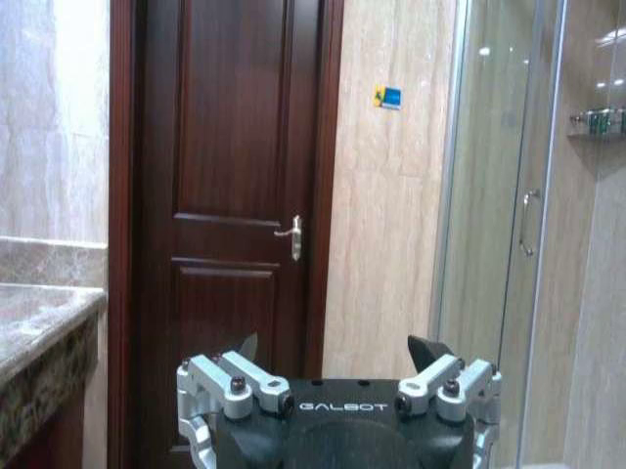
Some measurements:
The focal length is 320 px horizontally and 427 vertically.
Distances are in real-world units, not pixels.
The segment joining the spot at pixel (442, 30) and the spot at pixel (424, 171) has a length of 19in.
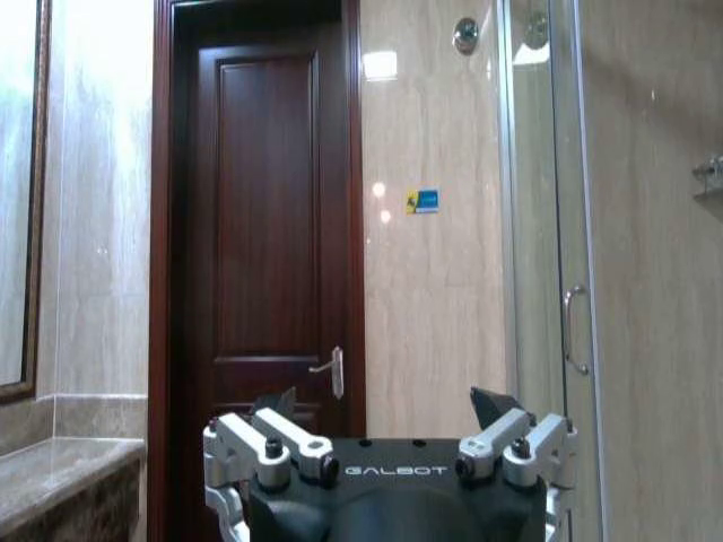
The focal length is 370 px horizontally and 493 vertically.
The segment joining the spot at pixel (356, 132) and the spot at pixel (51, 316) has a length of 51in.
